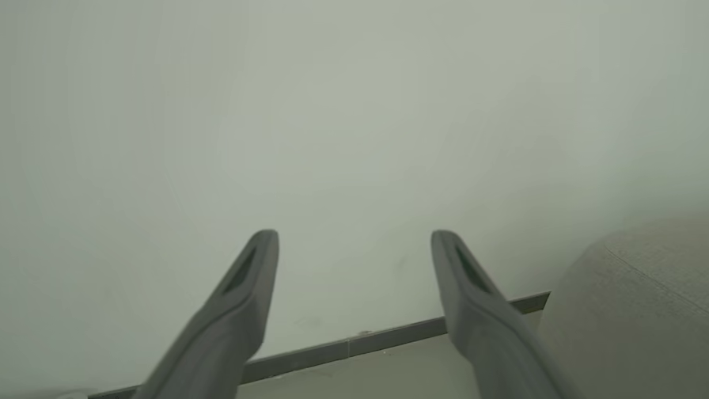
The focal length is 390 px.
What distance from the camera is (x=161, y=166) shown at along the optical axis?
1.728 feet

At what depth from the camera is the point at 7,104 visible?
1.466ft

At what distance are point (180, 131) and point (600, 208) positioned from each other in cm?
81.2

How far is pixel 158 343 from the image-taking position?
63.4 cm

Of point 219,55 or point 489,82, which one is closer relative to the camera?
point 219,55

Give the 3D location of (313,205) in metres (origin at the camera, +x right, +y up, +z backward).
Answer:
(-0.065, -0.010, -0.614)

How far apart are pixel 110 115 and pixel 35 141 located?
0.094 m

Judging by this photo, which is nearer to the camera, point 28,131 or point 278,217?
point 28,131

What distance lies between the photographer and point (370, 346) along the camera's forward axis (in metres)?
0.767

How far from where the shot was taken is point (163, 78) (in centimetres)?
48.3

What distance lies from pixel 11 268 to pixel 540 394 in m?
0.681

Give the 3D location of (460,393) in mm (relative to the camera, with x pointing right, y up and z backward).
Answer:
(185, -342, -683)

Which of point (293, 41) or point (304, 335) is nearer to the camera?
point (293, 41)

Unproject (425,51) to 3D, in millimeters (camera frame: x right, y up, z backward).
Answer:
(103, 217, -559)

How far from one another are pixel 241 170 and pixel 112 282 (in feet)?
0.827

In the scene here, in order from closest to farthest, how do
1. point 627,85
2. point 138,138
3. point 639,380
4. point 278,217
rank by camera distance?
1. point 639,380
2. point 138,138
3. point 278,217
4. point 627,85

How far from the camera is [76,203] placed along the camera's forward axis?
51.4 cm

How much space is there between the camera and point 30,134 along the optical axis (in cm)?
46.6

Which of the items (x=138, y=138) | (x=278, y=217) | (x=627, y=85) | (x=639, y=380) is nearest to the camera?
(x=639, y=380)

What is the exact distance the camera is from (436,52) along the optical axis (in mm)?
563

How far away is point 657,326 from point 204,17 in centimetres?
63.0

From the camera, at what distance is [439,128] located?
619mm

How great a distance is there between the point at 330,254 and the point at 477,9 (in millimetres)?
446
